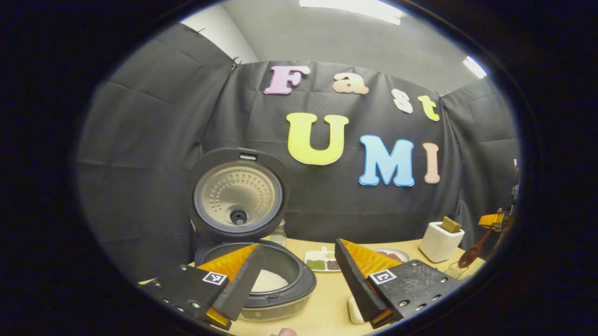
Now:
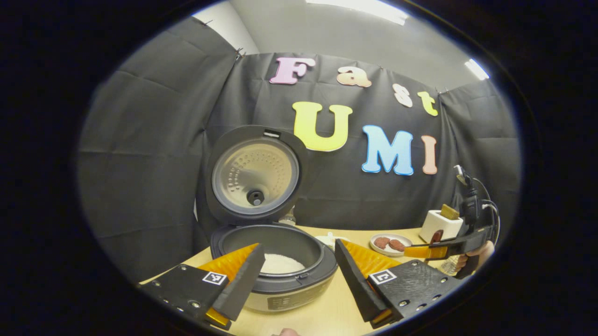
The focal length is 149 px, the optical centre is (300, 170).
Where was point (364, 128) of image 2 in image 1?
[362, 138]
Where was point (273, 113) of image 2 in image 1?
[267, 125]
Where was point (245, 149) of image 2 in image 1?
[225, 171]
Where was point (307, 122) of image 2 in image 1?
[301, 134]
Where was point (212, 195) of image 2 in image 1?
[196, 214]
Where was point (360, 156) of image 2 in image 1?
[358, 168]
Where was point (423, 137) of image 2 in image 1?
[425, 144]
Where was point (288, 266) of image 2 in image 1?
[272, 283]
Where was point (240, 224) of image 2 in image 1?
[225, 241]
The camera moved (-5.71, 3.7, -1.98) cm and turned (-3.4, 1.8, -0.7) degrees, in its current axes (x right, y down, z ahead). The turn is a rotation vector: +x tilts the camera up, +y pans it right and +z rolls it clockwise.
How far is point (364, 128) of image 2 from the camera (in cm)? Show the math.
Match in image 1: (362, 138)
Lens distortion: too large to triangulate
Estimated depth ≈ 82.0 cm
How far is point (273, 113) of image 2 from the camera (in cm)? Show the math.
Match in image 1: (267, 125)
Lens distortion: too large to triangulate
Estimated depth ≈ 85.9 cm
